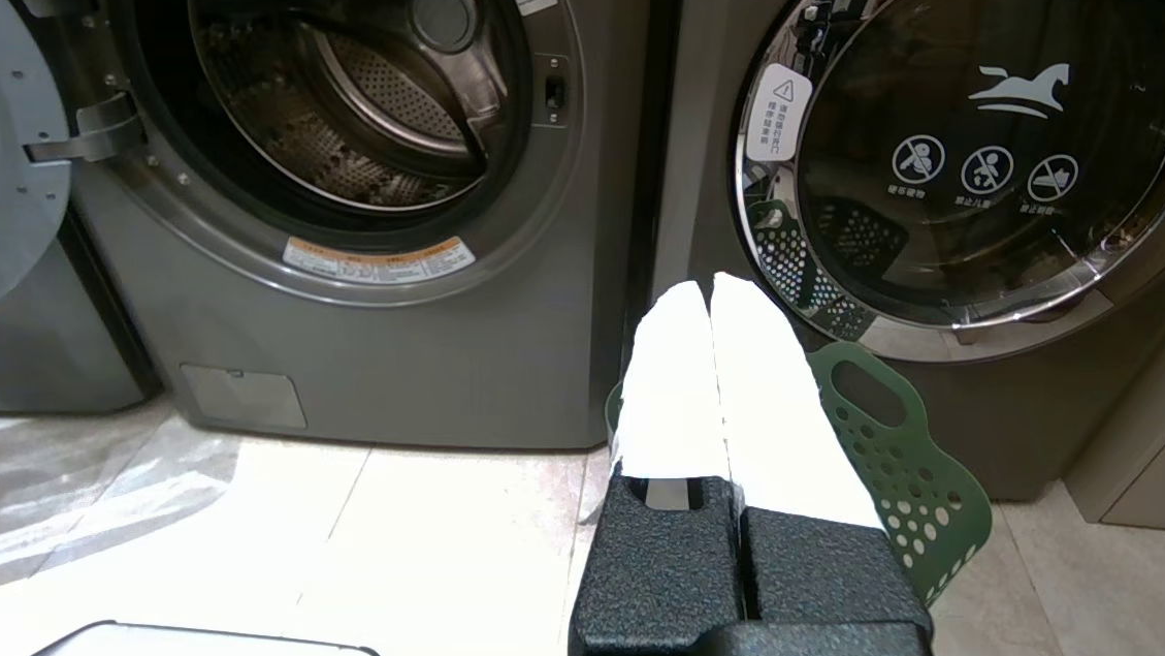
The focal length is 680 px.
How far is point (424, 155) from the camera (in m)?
1.258
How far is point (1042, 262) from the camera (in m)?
0.791
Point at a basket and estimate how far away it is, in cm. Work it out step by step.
Position in the image: (917, 469)
Opposite edges: (849, 343), (962, 565)
Apparent size = sqrt((962 - 849)**2 + (565 - 343)**2) = 249 px
True size ~ 26.7 cm
Distance from the camera = focal length * true size / apparent size = 680 * 26.7 / 249 = 72.9 cm
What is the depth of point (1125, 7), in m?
0.625
